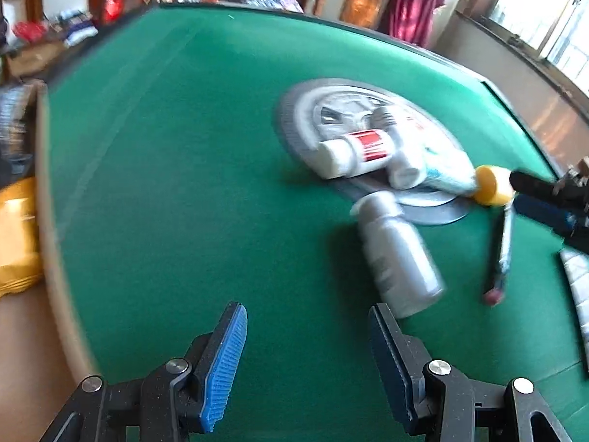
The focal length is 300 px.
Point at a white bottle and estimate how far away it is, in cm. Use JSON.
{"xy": [407, 278], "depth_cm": 16.8}
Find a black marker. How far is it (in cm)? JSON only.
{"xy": [501, 239], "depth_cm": 24.3}
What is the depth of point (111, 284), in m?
0.148
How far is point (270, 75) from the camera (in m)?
0.317
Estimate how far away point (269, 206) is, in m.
0.207
